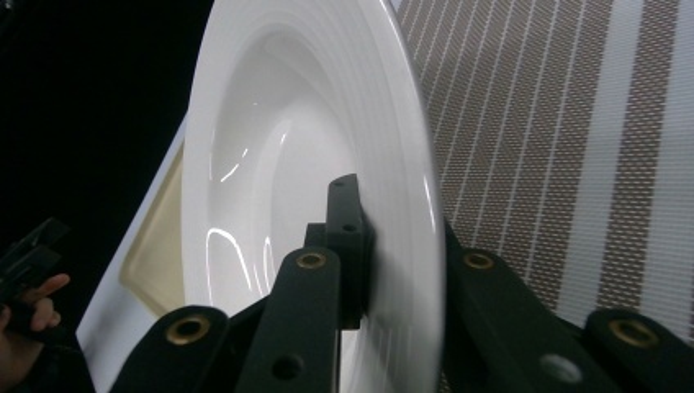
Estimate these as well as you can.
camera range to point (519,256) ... 14.1 centimeters
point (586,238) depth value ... 12.8 centimeters
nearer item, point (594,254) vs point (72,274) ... point (594,254)
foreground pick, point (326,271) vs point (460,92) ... point (326,271)
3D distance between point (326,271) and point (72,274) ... 70.7 centimeters
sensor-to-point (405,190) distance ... 7.3 centimeters
